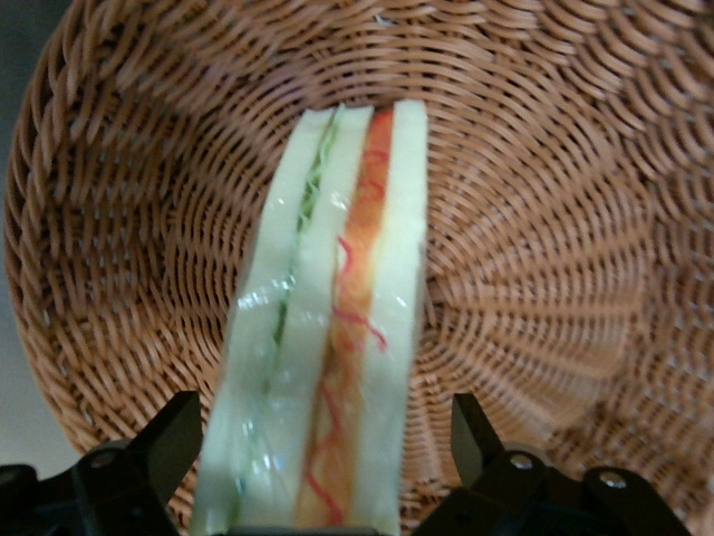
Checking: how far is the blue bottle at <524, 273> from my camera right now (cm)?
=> Not found.
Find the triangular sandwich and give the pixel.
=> <329, 336>
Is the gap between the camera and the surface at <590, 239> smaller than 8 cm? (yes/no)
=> No.
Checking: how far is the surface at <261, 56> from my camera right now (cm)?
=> 16.4 cm.
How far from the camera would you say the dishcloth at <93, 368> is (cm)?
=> Not in frame.
